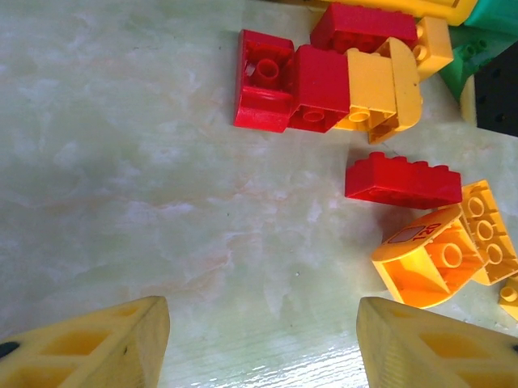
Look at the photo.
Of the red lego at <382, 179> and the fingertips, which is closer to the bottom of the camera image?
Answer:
the fingertips
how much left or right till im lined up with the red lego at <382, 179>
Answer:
right by 6.7 cm
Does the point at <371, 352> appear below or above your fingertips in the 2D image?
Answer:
below
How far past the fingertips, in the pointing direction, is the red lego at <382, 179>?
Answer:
9.5 cm
